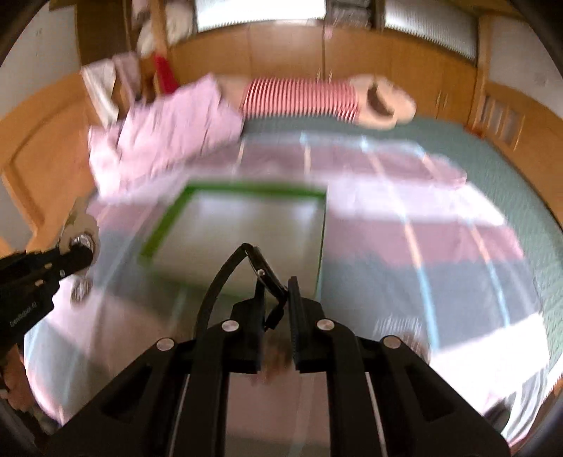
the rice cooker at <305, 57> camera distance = Not found
depth at the bed at <404, 229> = 37.9 centimetres
pixel <132, 121> depth value = 53.6 centimetres
estimated depth of pixel <436, 228> = 37.1 centimetres
